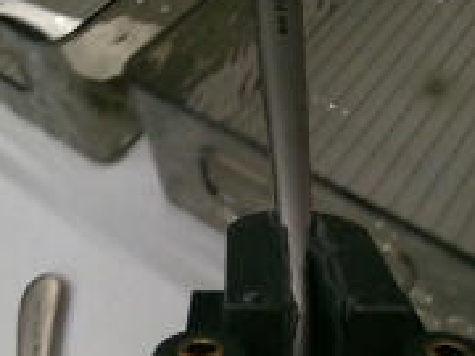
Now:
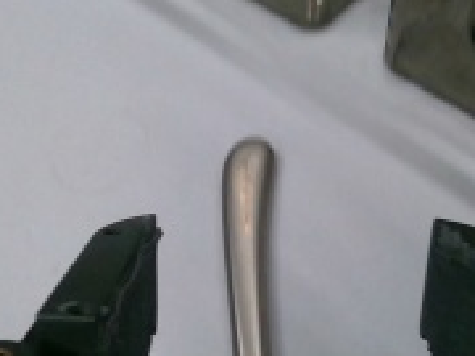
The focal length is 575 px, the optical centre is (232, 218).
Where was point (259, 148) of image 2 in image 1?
[53, 283]
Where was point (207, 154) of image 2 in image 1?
[10, 288]
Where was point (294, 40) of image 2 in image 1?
[92, 174]
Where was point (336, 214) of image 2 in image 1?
[117, 338]
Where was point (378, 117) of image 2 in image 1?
[157, 244]
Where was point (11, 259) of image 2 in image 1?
out of view
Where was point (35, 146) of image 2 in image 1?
out of view
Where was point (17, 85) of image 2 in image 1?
out of view
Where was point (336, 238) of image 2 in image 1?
out of view
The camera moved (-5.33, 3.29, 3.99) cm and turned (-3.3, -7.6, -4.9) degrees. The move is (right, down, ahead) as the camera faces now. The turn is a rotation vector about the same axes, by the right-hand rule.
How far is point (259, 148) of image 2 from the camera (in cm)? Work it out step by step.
Match in image 1: (53, 283)
Lens distortion: small
With the camera's turn undone = (53, 283) rotated by (3.3, 7.6, 4.9) degrees = (131, 236)
Shift in x = 131 - 259 = -128 px
Pixels from centre = 131 - 232 = -101 px
Depth = (focal length × move right - pixels from centre × move ahead) / shift = (575 × (-5.33) - (-101) × 3.99) / (-128) = (-3064.75 - (-402.99)) / (-128) = -2661.76 / (-128) = 20.8 cm
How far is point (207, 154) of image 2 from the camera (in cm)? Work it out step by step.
Match in image 1: (10, 288)
Lens distortion: small
With the camera's turn undone = (10, 288) rotated by (3.3, 7.6, 4.9) degrees = (91, 237)
Shift in x = 91 - 207 = -116 px
Pixels from centre = 91 - 232 = -141 px
Depth = (focal length × move right - pixels from centre × move ahead) / shift = (575 × (-5.33) - (-141) × 3.99) / (-116) = (-3064.75 - (-562.59)) / (-116) = -2502.16 / (-116) = 21.6 cm
